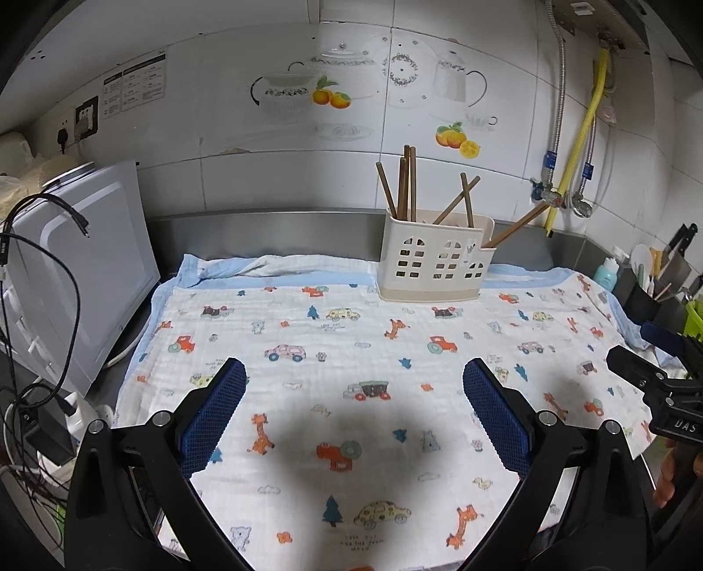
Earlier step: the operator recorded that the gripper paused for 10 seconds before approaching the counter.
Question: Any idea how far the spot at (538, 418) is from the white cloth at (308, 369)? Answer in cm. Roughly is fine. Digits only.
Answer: 29

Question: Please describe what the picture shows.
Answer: The picture shows a tiled kitchen counter covered with a patterned cloth, on which stands a perforated holder containing wooden sticks, with black gripper arms in the foreground.

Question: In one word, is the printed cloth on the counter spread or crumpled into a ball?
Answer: Spread

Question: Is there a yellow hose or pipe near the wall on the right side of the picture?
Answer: Yes, a yellow hose is visible near the wall on the right.

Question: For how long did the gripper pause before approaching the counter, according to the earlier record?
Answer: 10 seconds

